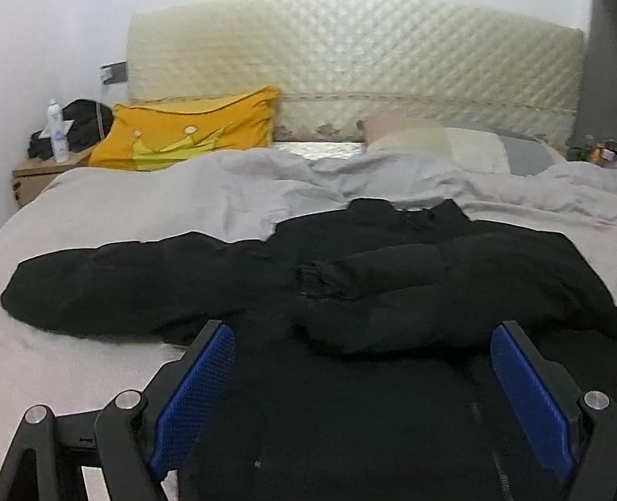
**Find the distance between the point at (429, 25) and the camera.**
The camera sees the point at (429, 25) at a depth of 100.4 cm.

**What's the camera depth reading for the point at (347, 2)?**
The point at (347, 2) sits 100.3 cm from the camera.

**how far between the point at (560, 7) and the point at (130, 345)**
Measured point to point, the point at (560, 7) and the point at (130, 345) are 166.6 cm apart.

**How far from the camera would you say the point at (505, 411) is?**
The depth at the point at (505, 411) is 26.7 cm.

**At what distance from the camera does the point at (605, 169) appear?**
In camera coordinates, the point at (605, 169) has a depth of 80.0 cm.

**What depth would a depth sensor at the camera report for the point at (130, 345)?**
From the lens, the point at (130, 345) is about 42.9 cm away.

